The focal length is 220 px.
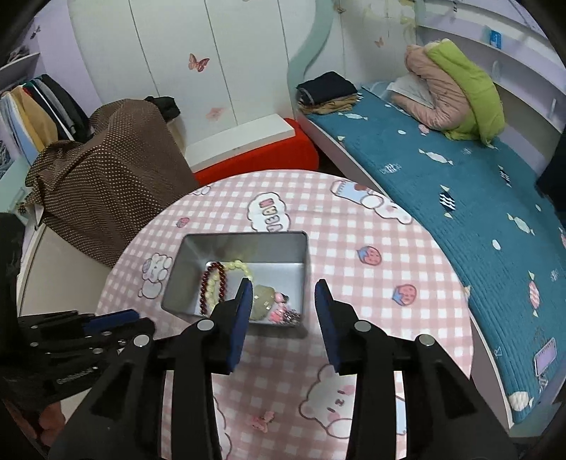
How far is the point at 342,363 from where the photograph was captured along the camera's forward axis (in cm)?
6.3

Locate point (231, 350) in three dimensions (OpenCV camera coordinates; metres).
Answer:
(-0.019, 0.044, 0.070)

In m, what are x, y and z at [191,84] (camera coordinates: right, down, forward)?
(-0.523, -0.840, 0.975)

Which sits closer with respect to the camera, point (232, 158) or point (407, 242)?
point (407, 242)

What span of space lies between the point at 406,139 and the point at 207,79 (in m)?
1.121

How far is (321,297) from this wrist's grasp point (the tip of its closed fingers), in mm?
31

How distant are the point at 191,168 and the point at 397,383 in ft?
3.910

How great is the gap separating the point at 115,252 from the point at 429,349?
1034 mm

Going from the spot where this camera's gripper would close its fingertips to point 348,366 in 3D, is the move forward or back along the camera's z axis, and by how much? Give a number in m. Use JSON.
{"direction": "back", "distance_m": 0.065}

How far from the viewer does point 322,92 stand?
1018 mm

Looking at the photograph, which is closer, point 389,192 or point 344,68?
point 389,192

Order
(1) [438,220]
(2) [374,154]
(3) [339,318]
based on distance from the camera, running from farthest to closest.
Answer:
(2) [374,154] > (1) [438,220] > (3) [339,318]

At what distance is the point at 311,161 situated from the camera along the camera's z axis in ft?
4.029

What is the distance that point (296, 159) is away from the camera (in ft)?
3.910

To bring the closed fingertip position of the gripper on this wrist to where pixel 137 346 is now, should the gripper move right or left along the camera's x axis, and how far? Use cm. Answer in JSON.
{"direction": "left", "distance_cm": 5.5}

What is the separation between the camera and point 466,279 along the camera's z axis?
442mm

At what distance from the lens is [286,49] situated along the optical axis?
0.975 meters

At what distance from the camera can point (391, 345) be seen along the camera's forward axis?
6.4 centimetres

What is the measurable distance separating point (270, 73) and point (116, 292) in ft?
4.391

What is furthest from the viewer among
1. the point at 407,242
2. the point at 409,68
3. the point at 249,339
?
the point at 409,68

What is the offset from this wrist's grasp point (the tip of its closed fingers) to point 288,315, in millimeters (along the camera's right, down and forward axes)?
(6, 58, 101)

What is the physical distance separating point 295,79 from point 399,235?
127.8 centimetres

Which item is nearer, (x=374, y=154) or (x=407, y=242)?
(x=407, y=242)

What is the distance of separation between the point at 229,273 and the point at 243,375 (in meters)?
0.132

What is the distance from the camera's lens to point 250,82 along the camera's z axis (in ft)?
3.575

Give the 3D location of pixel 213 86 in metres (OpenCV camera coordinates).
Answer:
(-0.404, -0.844, 1.034)

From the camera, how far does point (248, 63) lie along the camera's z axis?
3.252 feet
